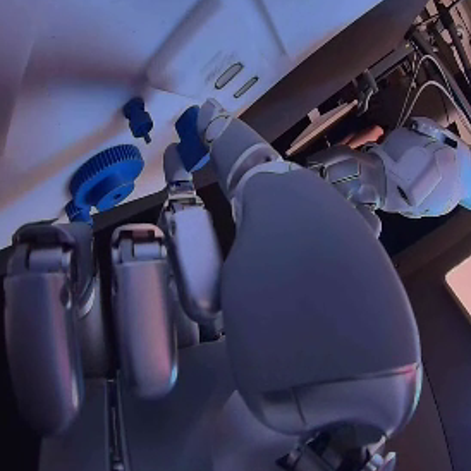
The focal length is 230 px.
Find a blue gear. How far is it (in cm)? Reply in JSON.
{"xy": [102, 183], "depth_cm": 15.1}
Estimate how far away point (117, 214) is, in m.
0.314
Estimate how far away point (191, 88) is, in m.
0.138
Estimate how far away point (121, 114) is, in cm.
12.4
